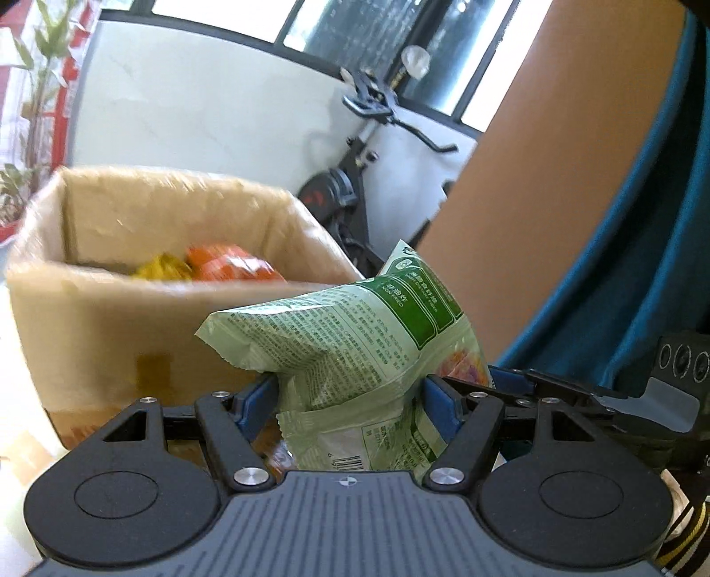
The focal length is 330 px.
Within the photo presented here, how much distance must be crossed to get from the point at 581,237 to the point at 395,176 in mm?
1234

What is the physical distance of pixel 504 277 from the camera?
53.2 cm

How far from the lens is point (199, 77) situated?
1.11 metres

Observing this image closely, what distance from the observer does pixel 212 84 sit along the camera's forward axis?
116.5 centimetres

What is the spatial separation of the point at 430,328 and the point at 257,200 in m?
0.32

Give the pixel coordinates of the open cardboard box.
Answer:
(111, 320)

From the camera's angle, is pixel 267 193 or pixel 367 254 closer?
pixel 267 193

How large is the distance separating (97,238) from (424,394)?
0.37 meters

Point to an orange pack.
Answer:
(231, 266)

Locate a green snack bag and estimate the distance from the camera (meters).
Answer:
(351, 346), 0.116 meters

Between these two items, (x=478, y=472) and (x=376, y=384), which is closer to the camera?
(x=478, y=472)

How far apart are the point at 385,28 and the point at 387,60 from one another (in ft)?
0.70

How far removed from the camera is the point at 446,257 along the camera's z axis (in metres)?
0.63

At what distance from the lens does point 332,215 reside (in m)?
1.41

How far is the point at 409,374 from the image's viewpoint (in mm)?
123

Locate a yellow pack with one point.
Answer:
(160, 269)

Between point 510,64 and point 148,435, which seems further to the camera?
point 510,64

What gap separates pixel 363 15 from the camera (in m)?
1.34

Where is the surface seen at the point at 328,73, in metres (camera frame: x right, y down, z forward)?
(-0.107, -1.191, 1.449)

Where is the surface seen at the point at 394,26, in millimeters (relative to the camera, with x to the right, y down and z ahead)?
(267, -1611, 1446)

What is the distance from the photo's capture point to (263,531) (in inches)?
1.74
